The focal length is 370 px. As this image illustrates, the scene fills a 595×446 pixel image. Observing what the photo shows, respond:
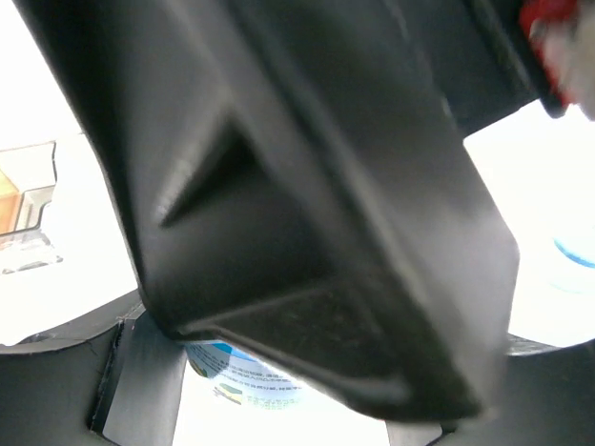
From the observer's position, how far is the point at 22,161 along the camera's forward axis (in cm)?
48.6

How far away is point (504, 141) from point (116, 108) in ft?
1.81

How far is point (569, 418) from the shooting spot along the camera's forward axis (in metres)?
0.04

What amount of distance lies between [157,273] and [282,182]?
0.04 meters

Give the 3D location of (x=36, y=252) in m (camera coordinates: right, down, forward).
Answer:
(-0.290, 0.032, 0.410)

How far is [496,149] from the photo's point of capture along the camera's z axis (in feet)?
1.62

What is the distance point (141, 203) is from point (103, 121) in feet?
0.05

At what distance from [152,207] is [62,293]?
0.42m

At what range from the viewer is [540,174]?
45.5cm

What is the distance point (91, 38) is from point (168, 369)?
0.09 meters

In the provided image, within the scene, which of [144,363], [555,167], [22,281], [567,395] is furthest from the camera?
[555,167]

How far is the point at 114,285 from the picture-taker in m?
0.40

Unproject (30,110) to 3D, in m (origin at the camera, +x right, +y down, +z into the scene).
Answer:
(-0.424, -0.179, 0.586)

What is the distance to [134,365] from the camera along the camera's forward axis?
8.4 cm

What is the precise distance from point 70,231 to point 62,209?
0.03 metres

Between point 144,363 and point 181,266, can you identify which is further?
point 144,363

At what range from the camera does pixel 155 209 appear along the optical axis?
6.2 centimetres

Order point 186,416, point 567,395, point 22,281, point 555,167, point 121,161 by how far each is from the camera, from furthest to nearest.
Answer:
point 555,167, point 22,281, point 186,416, point 121,161, point 567,395

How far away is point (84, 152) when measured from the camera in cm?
56.6

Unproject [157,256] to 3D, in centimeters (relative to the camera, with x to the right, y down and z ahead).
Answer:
(-2.6, 0.6, 6.9)

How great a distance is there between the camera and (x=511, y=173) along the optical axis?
18.13 inches

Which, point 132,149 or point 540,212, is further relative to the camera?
point 540,212

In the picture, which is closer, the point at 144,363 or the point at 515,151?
the point at 144,363
